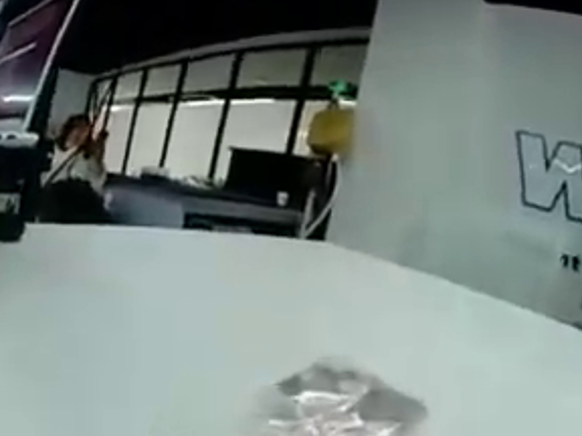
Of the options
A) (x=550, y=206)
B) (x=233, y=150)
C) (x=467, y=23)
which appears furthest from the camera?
(x=233, y=150)

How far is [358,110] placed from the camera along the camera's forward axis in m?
2.89

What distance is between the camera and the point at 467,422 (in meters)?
0.23

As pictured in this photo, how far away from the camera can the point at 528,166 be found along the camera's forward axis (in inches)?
90.22

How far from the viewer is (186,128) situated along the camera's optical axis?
480.8cm

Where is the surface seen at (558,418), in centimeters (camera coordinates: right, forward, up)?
(20.6, 25.1, -13.9)

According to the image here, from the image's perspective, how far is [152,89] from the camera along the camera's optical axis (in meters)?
5.18

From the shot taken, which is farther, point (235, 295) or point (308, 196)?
point (308, 196)

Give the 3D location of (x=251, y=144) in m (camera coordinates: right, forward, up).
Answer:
(-0.384, 4.243, 0.745)

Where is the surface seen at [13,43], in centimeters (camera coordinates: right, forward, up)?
(-49.1, 61.9, 35.1)

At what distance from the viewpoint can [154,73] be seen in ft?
17.02

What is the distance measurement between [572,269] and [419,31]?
5.973 feet

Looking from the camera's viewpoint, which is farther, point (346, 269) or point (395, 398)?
point (346, 269)

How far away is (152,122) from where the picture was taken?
513.3 cm

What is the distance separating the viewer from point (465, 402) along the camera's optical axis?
25.9 centimetres

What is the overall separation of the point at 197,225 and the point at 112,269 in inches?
74.06

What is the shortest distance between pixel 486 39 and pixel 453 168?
36.88 inches

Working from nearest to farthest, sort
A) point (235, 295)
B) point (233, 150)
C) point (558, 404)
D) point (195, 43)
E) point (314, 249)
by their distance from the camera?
point (558, 404) < point (235, 295) < point (314, 249) < point (233, 150) < point (195, 43)

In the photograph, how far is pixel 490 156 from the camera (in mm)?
2422

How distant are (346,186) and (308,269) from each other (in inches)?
90.67

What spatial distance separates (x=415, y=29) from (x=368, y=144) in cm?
91.6

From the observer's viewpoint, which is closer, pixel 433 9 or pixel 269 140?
pixel 433 9

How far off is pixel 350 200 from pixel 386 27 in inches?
51.44
